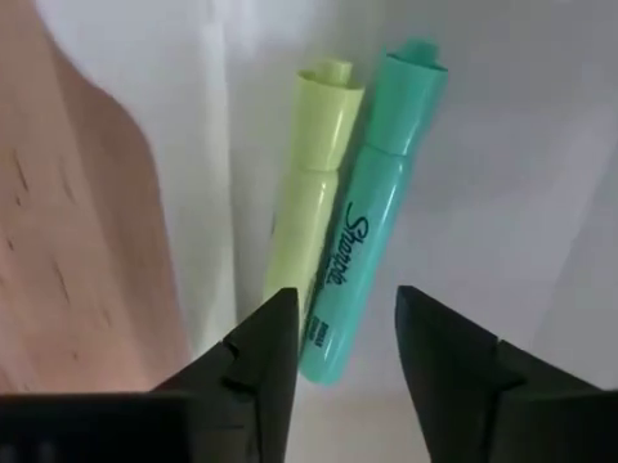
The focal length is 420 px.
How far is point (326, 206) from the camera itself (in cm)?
12.3

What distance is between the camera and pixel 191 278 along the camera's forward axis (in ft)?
0.515

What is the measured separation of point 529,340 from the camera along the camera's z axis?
0.175 metres

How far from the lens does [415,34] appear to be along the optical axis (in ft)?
0.376

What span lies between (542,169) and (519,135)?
0.60 inches

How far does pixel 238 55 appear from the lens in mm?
117

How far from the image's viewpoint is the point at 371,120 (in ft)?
0.378

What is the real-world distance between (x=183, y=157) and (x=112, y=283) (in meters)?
0.061

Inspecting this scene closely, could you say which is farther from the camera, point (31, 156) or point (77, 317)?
point (77, 317)

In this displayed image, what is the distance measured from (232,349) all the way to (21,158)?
0.348 feet

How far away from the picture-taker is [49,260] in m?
0.150

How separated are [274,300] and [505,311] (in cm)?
11.3

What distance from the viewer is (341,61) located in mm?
116

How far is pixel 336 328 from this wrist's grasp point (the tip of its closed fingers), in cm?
3.4

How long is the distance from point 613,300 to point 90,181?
19.9 centimetres

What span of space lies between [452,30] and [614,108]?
2.22 inches

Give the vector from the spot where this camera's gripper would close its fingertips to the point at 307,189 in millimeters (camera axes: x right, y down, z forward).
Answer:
(-11, -31, 11)

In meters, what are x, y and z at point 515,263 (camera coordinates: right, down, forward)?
(0.077, 0.012, 0.155)

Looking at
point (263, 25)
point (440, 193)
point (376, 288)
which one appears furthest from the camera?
point (376, 288)

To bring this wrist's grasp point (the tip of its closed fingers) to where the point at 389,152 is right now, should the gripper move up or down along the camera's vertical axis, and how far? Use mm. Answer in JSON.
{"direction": "up", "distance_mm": 41}

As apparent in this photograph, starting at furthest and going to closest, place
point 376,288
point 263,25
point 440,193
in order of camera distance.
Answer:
point 376,288 → point 440,193 → point 263,25

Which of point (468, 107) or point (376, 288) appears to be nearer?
point (468, 107)

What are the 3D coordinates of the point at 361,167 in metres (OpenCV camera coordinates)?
(0.015, -0.018, 0.119)

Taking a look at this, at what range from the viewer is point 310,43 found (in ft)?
0.378

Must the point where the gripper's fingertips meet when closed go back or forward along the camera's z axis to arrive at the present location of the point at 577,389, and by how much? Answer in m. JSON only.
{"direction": "back", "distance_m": 0.051}

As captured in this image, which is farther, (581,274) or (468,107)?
(581,274)

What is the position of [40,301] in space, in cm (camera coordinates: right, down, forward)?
(-10.4, 2.7, 16.0)
